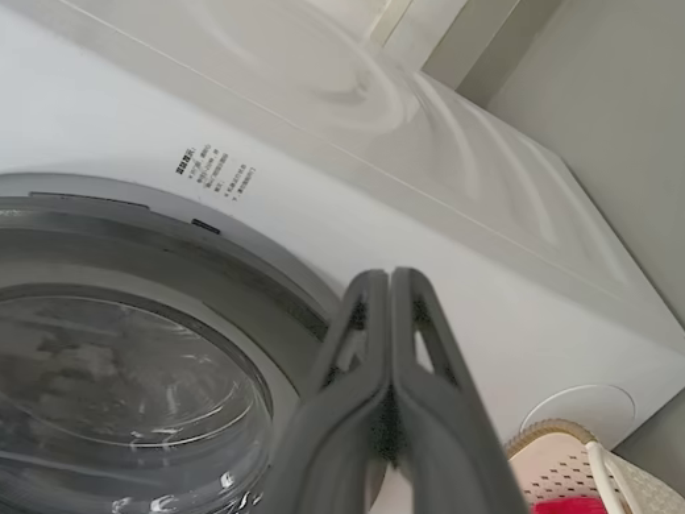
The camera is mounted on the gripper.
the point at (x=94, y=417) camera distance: 64cm
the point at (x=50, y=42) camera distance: 40cm
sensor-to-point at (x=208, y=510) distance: 67cm
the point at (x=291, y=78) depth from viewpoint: 59cm
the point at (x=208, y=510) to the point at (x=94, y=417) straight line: 15cm
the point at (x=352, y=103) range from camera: 63cm
